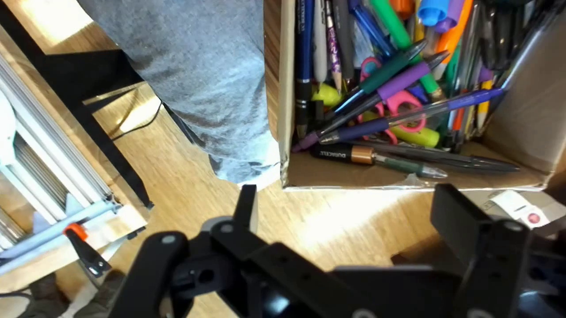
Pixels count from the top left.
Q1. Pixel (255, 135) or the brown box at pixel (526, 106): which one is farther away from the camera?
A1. Pixel (255, 135)

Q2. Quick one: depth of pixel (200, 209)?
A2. 149.2 cm

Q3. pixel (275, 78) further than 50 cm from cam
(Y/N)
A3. N

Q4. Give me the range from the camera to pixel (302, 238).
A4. 153.6 cm

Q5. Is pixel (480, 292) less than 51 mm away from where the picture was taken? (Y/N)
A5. N

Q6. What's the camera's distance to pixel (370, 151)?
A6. 26.5 cm

